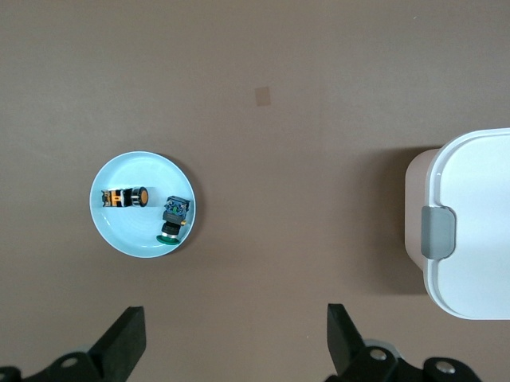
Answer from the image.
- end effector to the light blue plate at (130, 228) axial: 386 mm
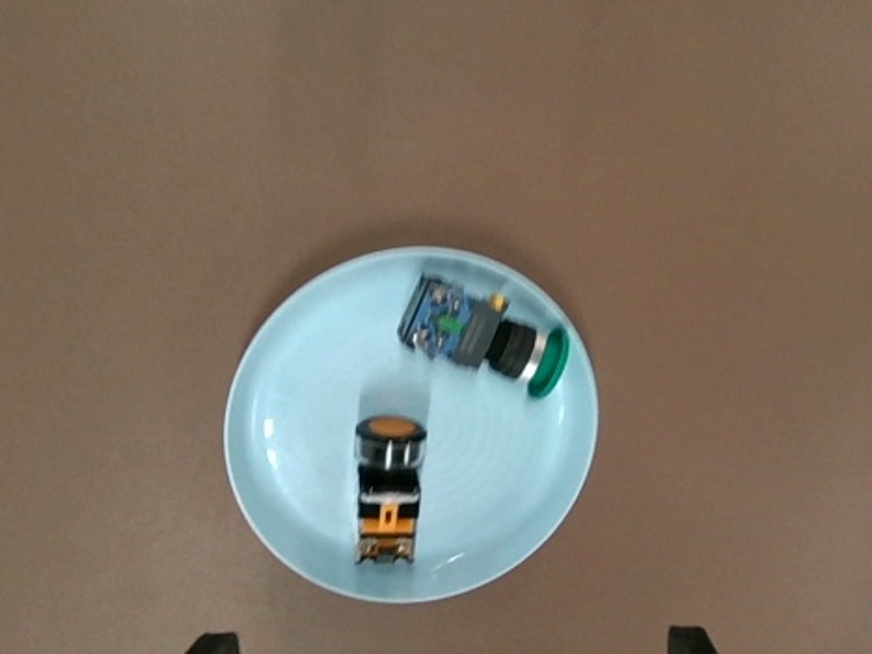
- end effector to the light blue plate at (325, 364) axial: 194 mm
